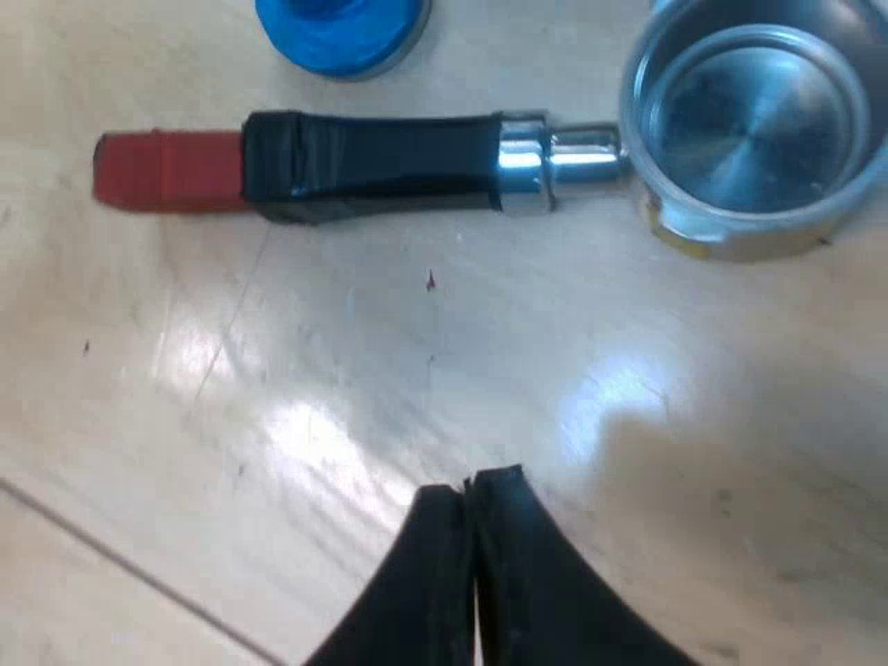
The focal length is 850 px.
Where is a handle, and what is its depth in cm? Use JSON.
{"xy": [312, 167], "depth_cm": 21.9}
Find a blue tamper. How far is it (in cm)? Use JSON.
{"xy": [335, 38], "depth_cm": 23.2}
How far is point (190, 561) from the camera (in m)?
0.259
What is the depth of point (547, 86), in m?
0.229
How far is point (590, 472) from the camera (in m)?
0.226
